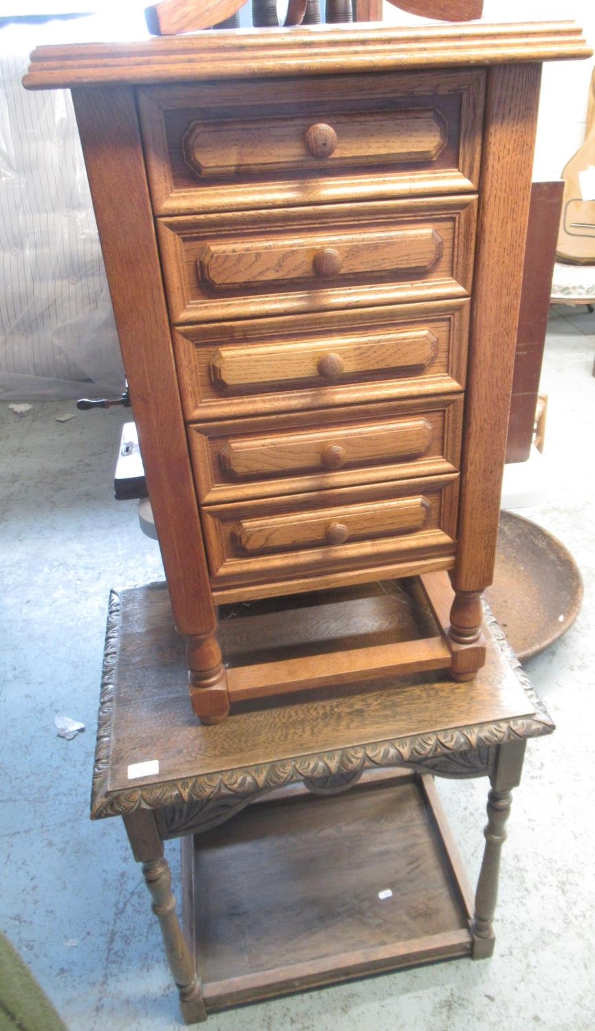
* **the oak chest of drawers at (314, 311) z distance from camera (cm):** 89.4
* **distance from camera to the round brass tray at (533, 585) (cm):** 181.0
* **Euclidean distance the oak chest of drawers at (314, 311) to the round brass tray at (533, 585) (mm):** 1054
